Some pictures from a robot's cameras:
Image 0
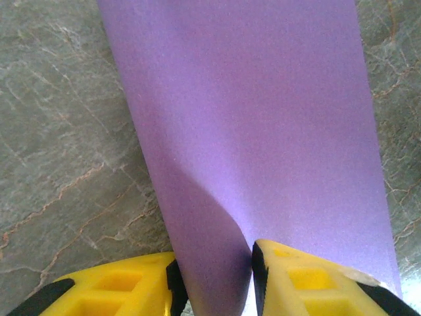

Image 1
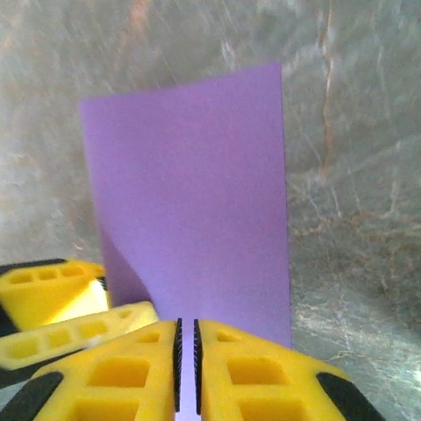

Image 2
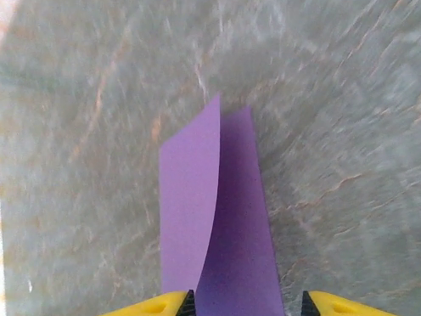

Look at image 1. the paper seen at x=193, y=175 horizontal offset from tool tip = Right: 0.002 metres
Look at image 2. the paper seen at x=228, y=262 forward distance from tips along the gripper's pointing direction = 0.093 metres
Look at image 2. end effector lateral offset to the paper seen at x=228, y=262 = Left: 0.013 metres
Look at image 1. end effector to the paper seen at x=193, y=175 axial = 0.055 metres
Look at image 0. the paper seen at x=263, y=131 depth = 0.092 metres
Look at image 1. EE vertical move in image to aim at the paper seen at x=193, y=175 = Up
